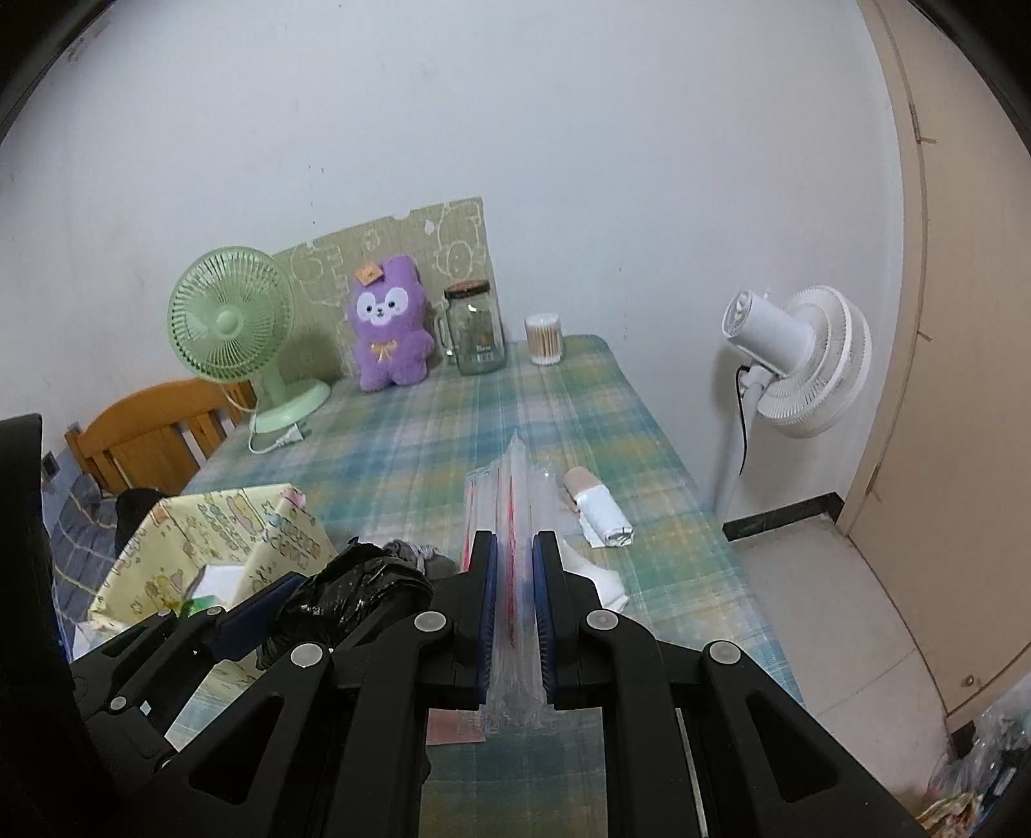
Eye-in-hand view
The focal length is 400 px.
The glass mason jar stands thirteen centimetres high.
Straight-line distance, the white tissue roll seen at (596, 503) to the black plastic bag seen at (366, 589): twenty-three centimetres.
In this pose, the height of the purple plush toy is eighteen centimetres.
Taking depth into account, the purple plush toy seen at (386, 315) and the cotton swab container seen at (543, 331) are twenty-five centimetres apart.
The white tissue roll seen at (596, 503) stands two centimetres high.
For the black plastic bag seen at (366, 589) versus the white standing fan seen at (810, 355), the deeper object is the white standing fan.
